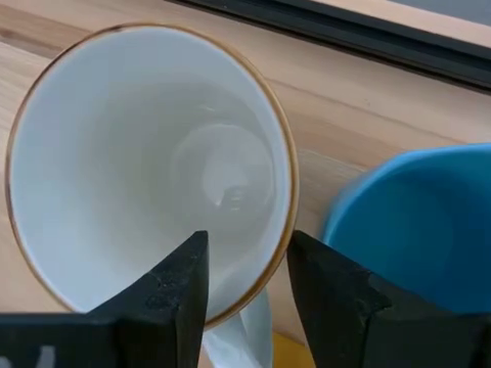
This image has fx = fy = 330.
If the image were wrongly displayed as its mirror image, which way would one look from the blue mug located at [440, 219] to find the handle located at [237, 342], left or right?
right
If the camera were focused on the blue mug located at [440, 219], would switching to the handle located at [237, 342] mean focusing nearer?
yes
Once the picture is given a quarter turn to the right, is the handle located at [237, 342] positioned higher or lower than the blue mug located at [440, 219]?
higher
If an ultrasonic sensor beside the lens pinged both, which echo would return first: the blue mug located at [440, 219] or the handle located at [237, 342]?
the handle
Sliding a ruler held flat across the picture from its bottom edge upward, which of the handle located at [237, 342] or the blue mug located at [440, 219] does the ruler reach first?
the handle
Suppose you tipped the photo onto its side so its top edge faced right. Which of the blue mug located at [440, 219] or the handle located at [237, 342] would sit nearer the right edge?
the blue mug
